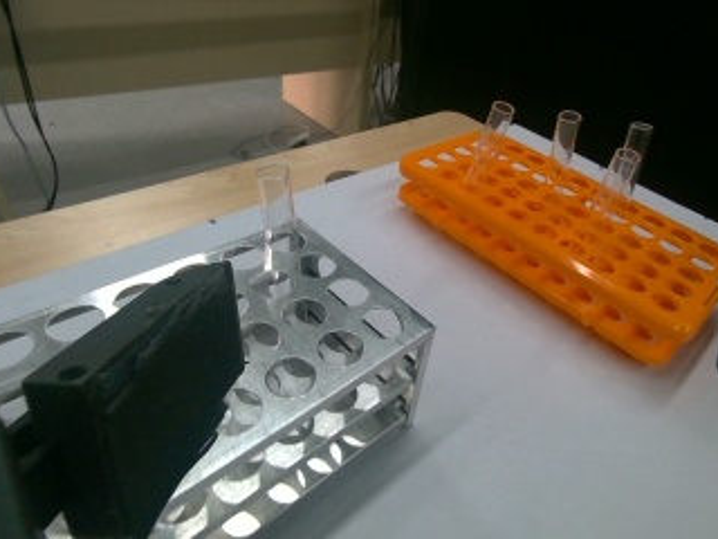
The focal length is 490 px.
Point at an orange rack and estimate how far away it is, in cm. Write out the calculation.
Pixel: (624, 268)
Edge pixels: (402, 159), (707, 316)
Size in pixels = sqrt((707 - 402)^2 + (316 - 159)^2) = 343 px
Physical size: about 24.1 cm
Distance from the camera = focal length * physical size / size in pixels = 490 * 24.1 / 343 = 34.4 cm
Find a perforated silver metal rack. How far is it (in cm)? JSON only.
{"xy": [337, 340], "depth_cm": 20.1}
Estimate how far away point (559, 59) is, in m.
1.208
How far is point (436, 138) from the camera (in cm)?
58.8
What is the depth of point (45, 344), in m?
0.173
